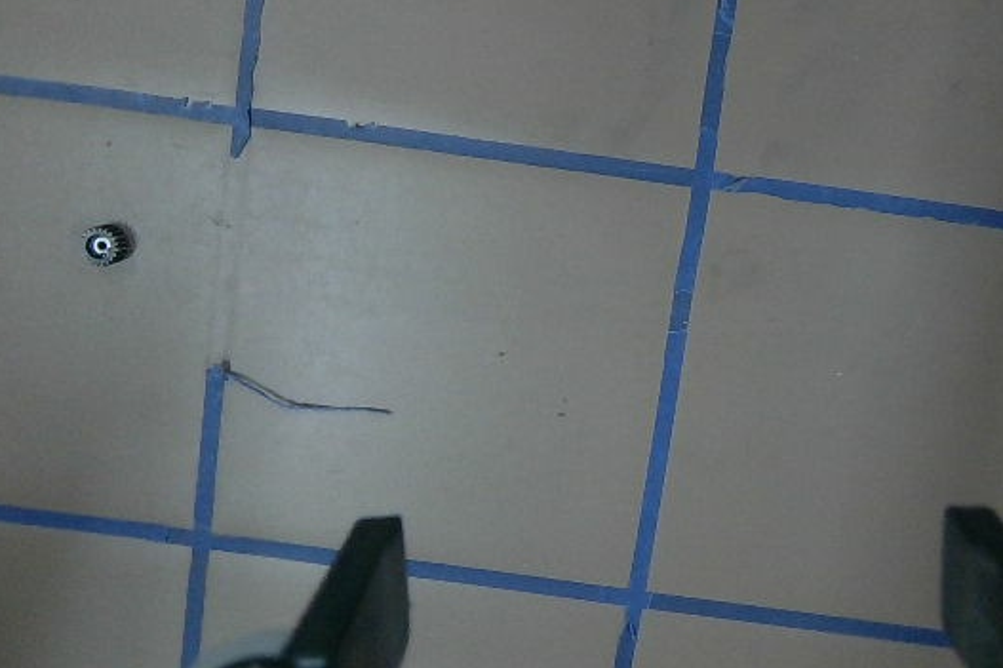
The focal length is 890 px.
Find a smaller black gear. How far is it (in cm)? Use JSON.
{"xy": [107, 242], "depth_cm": 47.0}
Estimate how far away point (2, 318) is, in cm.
48.3
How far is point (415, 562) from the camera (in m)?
0.498
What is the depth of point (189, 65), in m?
0.466
